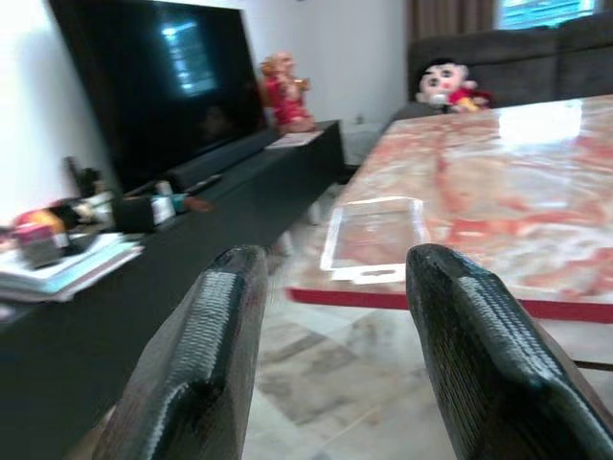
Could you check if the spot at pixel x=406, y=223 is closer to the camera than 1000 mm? yes
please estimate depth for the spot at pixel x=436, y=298 It's roughly 78 mm from the lens.
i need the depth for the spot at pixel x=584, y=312 Roughly 305 mm from the viewpoint.
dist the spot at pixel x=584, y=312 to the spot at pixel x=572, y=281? The distance is about 32 mm.
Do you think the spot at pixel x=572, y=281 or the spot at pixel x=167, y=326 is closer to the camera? The spot at pixel x=167, y=326 sits closer.
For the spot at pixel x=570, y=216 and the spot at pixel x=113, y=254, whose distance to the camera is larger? It's the spot at pixel x=113, y=254.
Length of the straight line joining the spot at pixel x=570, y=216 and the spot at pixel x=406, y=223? Straight line: 177 mm.
